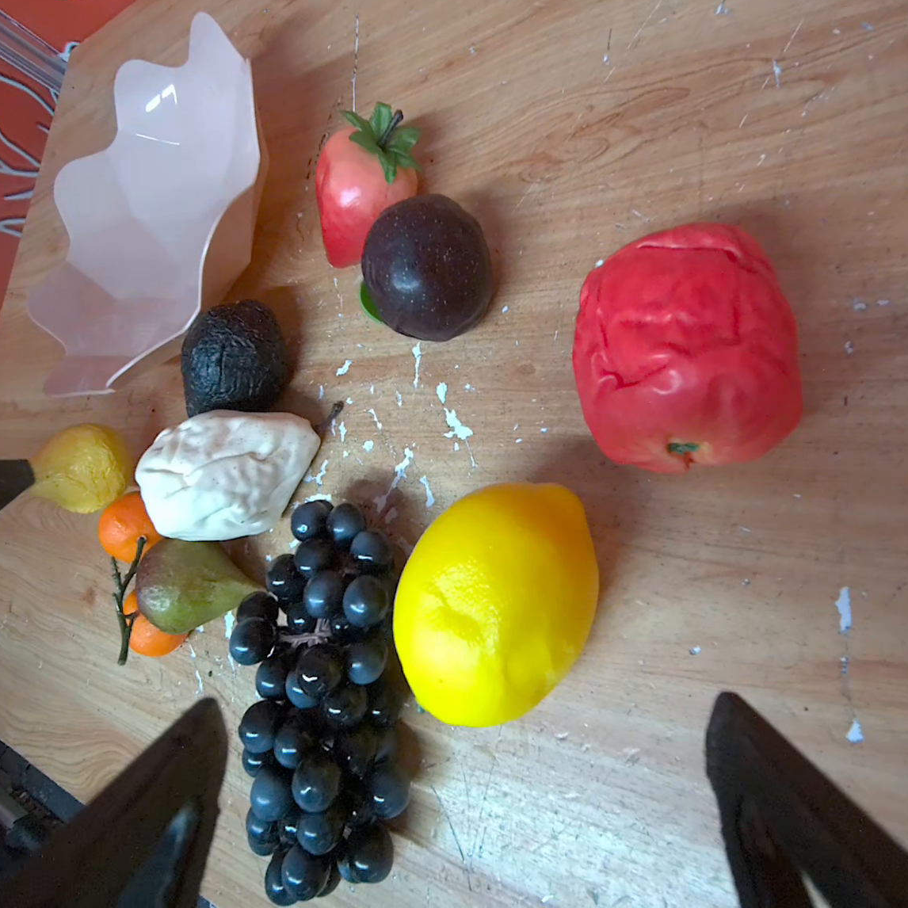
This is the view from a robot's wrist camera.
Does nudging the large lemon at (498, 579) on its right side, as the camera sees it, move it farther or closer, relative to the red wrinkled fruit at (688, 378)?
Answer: Farther.
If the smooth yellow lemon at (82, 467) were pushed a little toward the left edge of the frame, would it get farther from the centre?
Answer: Yes.
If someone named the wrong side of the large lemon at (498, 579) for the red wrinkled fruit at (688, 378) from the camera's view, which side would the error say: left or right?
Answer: Left.
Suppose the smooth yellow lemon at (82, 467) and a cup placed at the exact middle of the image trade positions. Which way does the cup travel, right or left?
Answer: Left.
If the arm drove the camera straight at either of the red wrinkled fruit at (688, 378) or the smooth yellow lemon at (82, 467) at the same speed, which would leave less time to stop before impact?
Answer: The red wrinkled fruit.
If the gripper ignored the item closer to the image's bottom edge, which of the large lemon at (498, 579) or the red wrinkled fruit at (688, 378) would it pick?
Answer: The red wrinkled fruit.
